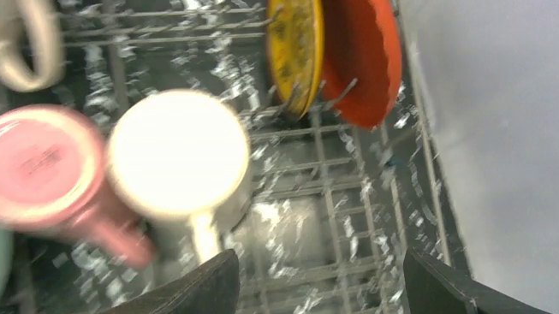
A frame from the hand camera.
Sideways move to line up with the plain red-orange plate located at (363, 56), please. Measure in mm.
35 millimetres right.
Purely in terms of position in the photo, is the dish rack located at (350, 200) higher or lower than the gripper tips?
Higher.
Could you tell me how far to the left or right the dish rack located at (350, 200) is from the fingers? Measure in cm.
3.3 centimetres right.
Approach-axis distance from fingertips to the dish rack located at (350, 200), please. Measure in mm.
222 millimetres.
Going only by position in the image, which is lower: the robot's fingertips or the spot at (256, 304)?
The spot at (256, 304).
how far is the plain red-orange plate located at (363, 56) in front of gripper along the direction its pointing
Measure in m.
0.218 metres.
